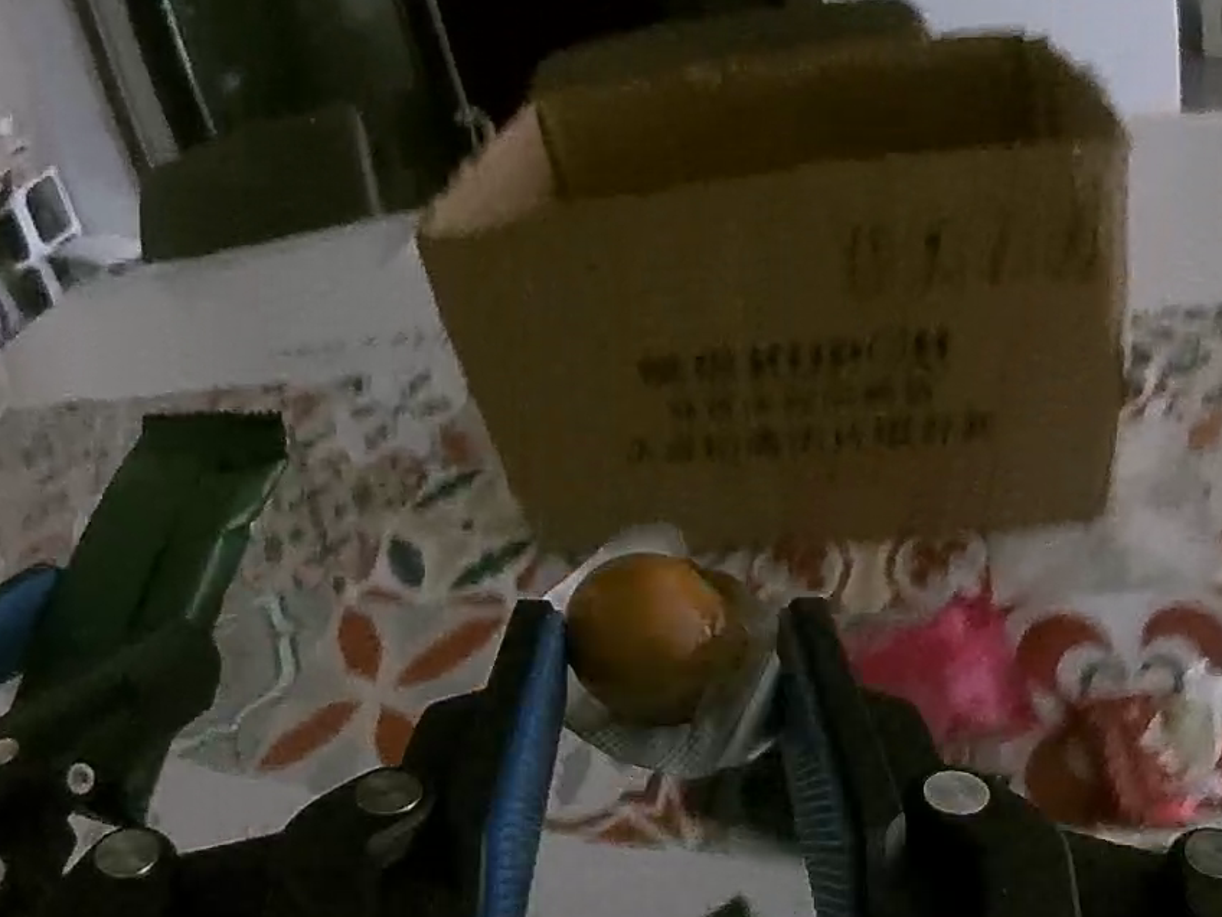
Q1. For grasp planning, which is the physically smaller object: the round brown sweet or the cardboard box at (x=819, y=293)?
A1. round brown sweet

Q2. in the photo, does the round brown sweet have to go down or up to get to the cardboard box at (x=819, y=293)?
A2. up

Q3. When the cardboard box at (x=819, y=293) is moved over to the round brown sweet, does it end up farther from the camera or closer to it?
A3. closer

